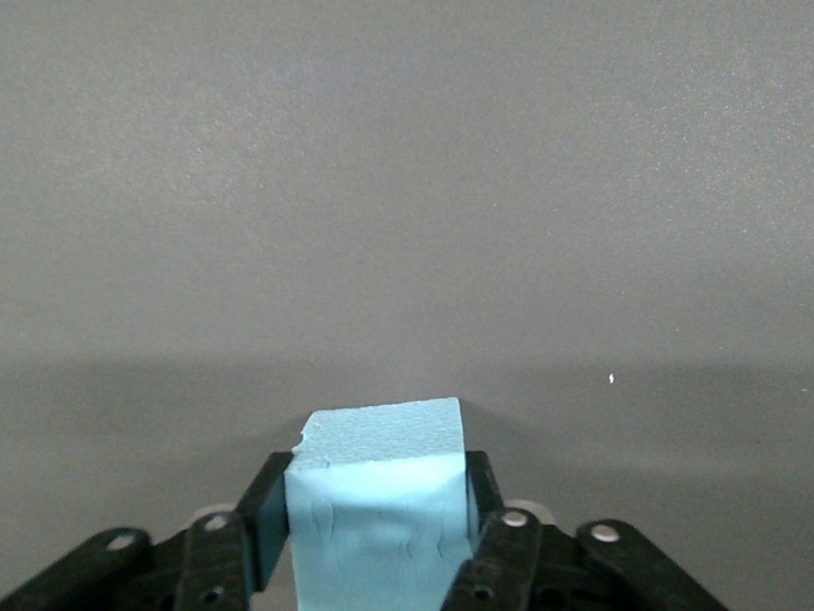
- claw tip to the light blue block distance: 2.1 centimeters.
